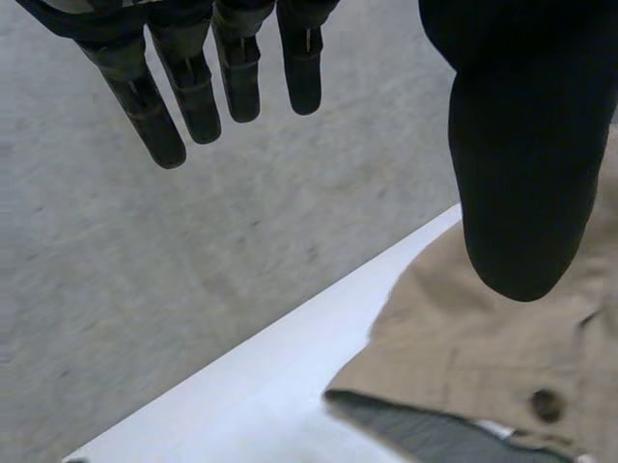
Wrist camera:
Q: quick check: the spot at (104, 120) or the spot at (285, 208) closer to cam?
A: The spot at (104, 120)
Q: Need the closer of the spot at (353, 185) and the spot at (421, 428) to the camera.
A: The spot at (421, 428)
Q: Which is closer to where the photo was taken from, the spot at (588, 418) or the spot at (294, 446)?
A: The spot at (588, 418)
